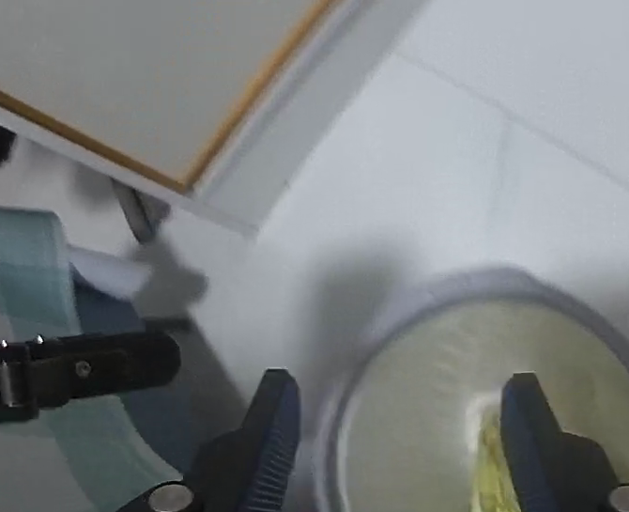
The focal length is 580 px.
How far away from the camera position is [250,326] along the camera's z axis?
733 millimetres

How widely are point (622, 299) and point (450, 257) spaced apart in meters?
0.186

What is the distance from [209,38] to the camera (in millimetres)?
551

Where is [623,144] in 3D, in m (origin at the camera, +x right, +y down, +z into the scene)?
(0.305, -0.111, 0.509)

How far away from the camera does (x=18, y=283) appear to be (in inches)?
20.33

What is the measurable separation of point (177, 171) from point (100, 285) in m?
0.151

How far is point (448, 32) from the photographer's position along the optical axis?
66.4 cm

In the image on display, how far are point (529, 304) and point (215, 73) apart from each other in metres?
0.415

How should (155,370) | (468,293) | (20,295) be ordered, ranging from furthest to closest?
(20,295), (468,293), (155,370)

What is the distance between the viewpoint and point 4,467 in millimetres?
339

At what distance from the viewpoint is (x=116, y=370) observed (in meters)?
0.178

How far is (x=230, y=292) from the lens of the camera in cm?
76.7

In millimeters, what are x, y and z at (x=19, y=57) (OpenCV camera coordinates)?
(-266, -169, 443)

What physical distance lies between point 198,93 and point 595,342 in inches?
18.04

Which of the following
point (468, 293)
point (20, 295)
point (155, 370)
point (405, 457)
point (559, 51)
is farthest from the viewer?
point (559, 51)

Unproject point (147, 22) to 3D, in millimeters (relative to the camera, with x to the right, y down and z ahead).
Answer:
(-163, -216, 501)

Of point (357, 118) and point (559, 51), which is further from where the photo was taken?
point (357, 118)

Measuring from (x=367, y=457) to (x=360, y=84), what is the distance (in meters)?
0.494

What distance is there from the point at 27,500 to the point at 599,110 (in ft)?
2.002

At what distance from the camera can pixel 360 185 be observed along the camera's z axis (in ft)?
2.247

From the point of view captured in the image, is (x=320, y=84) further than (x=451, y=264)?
Yes

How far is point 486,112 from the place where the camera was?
0.607m

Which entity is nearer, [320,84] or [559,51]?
[559,51]
